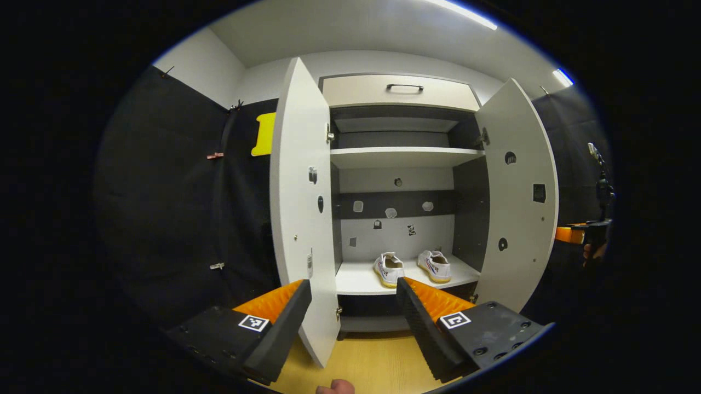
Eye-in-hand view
range the dark handle seen at (404, 86) to the open shoe cabinet seen at (402, 157): 269 mm
closest between the point at (314, 225) and the open shoe cabinet seen at (402, 157): the point at (314, 225)
depth reading for the point at (295, 151): 237 mm
camera distance difference the point at (337, 184) vs the dark handle seen at (404, 86): 222 mm
the point at (245, 224) depth: 839 mm
distance between the point at (326, 268) and the point at (245, 224): 707 mm
extra depth of the point at (250, 239) over the point at (326, 268): 470 mm
camera-to-point at (288, 151) distance: 217 mm
